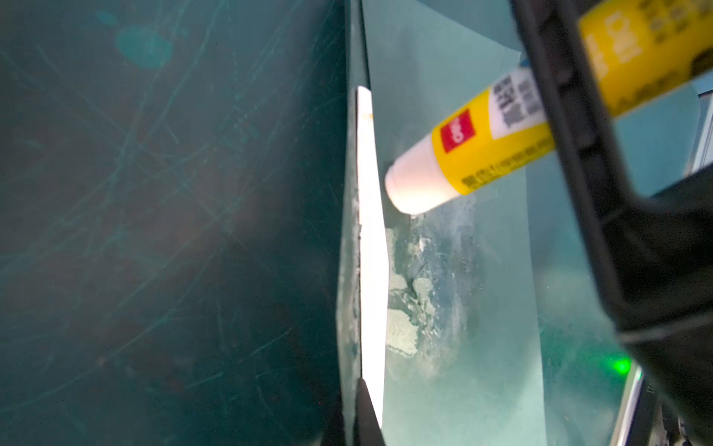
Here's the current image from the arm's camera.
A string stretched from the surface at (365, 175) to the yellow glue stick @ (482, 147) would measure 42 millimeters.
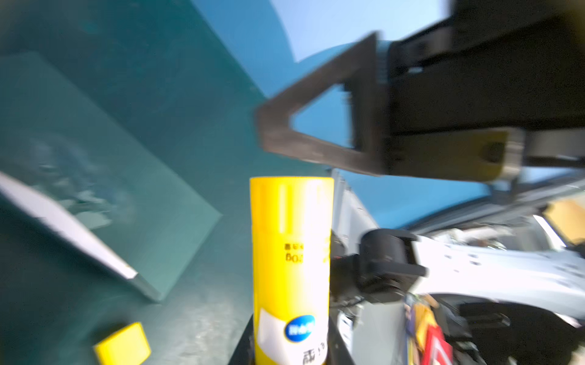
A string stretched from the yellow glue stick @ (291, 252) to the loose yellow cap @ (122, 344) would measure 174 millimeters.
